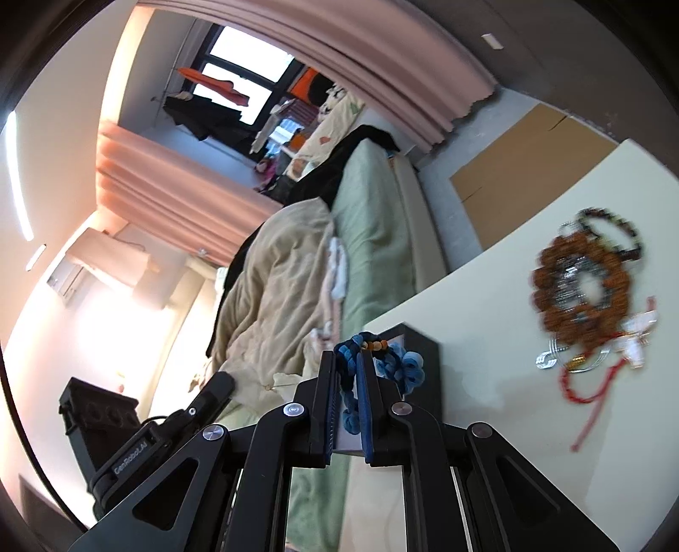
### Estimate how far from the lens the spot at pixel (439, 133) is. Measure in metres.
That's 1.238 metres.

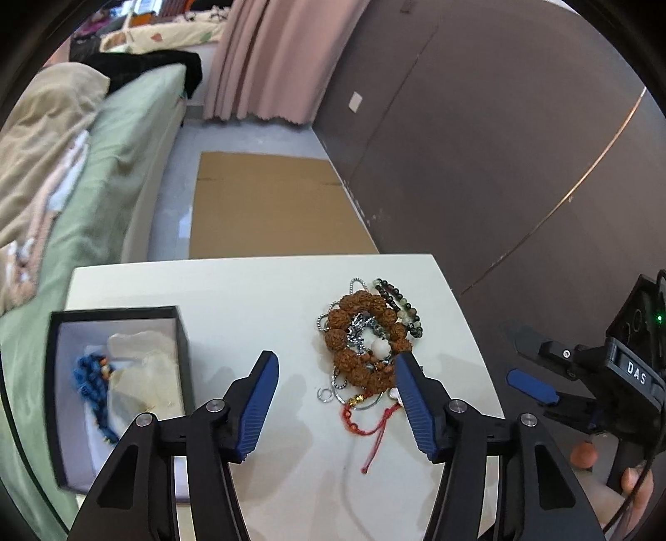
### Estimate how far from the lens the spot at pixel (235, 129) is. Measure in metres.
That's 1.173 metres.

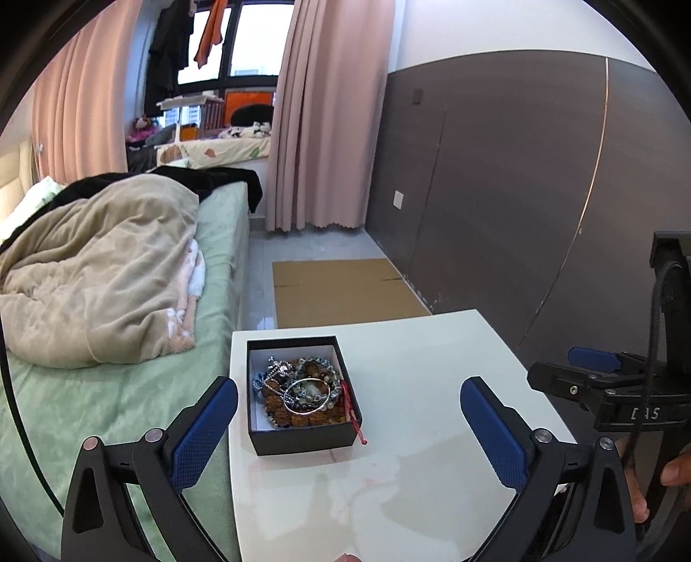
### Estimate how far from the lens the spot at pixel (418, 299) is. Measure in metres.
That's 1.277 metres.

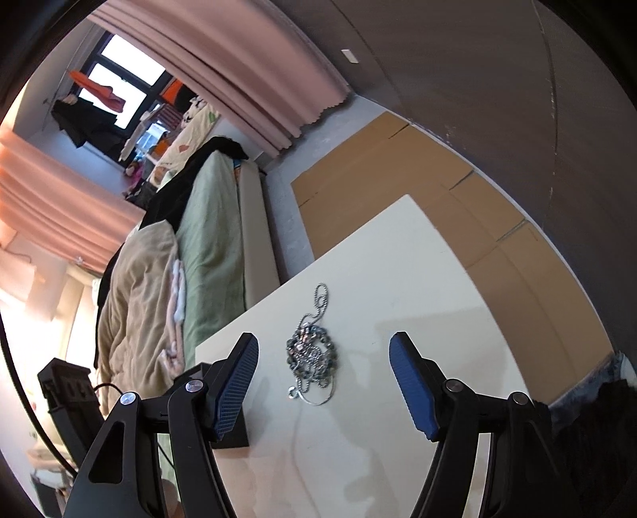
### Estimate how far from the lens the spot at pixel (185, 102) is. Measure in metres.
That's 1.181 metres.

